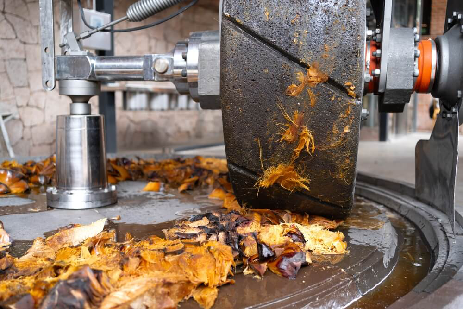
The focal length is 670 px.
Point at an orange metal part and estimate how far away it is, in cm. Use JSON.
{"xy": [424, 67], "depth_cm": 242.9}
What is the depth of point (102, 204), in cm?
288.1
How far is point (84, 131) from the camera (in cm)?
281.6
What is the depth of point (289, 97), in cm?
221.0
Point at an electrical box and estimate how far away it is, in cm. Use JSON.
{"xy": [93, 22], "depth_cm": 437.1}
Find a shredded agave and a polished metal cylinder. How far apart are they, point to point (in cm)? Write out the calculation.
Shredded agave: pixel (283, 178), depth ≈ 234.6 cm
Polished metal cylinder: pixel (81, 164), depth ≈ 282.5 cm
Offset in the image plane ≈ 82.0 cm
Depth offset = 282.5 − 234.6 = 47.9 cm
Straight-line distance = √(offset in the image plane² + depth offset²) = √(82.0² + 47.9²) = 95.0 cm
